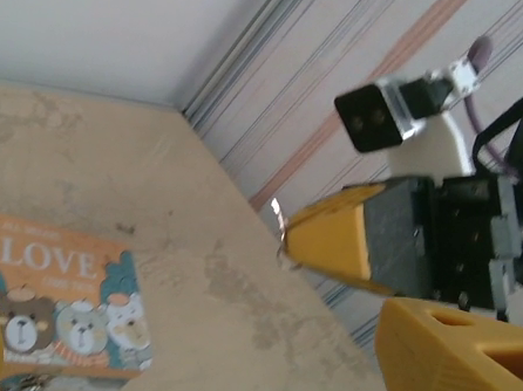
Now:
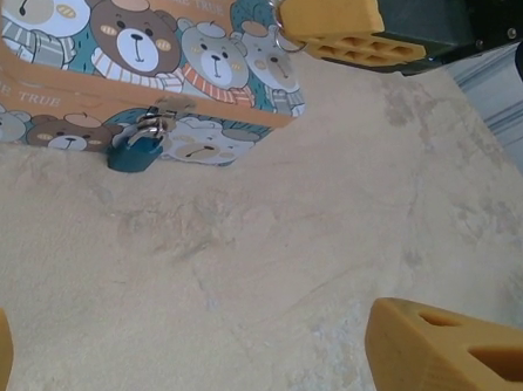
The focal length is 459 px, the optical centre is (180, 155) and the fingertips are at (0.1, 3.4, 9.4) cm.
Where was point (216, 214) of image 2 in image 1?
out of view
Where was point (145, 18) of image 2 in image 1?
[31, 305]
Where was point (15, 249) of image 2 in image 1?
out of view
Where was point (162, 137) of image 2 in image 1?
out of view
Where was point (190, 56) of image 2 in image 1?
[62, 332]
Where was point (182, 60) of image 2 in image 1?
[55, 336]
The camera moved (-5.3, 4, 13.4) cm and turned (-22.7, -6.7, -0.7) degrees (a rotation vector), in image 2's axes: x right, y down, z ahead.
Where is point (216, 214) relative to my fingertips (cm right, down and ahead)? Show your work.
Match in image 1: out of view, so can't triangulate
Depth by eye ≈ 29.6 cm
Right of the camera = (x − centre x) × depth ÷ focal length = (216 − 180) × 29.6 ÷ 459 = 2.3 cm
Down from the camera = (y − centre y) × depth ÷ focal length = (214 − 155) × 29.6 ÷ 459 = 3.8 cm
From the fingertips = (right, down, depth) − fingertips = (2.3, 3.8, 29.6) − (0.1, 3.4, 9.4) = (2.2, 0.4, 20.2) cm
Would closing now pinch that exact spot? no
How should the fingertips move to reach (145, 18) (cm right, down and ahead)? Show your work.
Match in image 1: (31, 305)
Lens distortion: small
Without the rotation = (31, 305) rotated by (22.7, 6.7, 0.7) degrees = (94, 115)
Disparity in y = 115 − 18 = 97 px
Pixels from centre = 115 − 155 = -40 px
Depth = (focal length × move down − pixels from centre × move ahead) ÷ disparity = (459 × 4 − (-40) × 13.4) ÷ 97 = (1836 − (-536)) ÷ 97 = 2372 ÷ 97 = 24.5 cm
Right of the camera = (x − centre x) × depth ÷ focal length = (145 − 180) × 24.5 ÷ 459 = -1.9 cm
Down from the camera = (y − centre y) × depth ÷ focal length = (18 − 155) × 24.5 ÷ 459 = -7.3 cm
From the fingertips = (right, down, depth) − fingertips = (-1.9, -7.3, 24.5) − (0.1, 3.4, 9.4) = (-2.0, -10.7, 15.1) cm
Would closing now pinch that exact spot? no
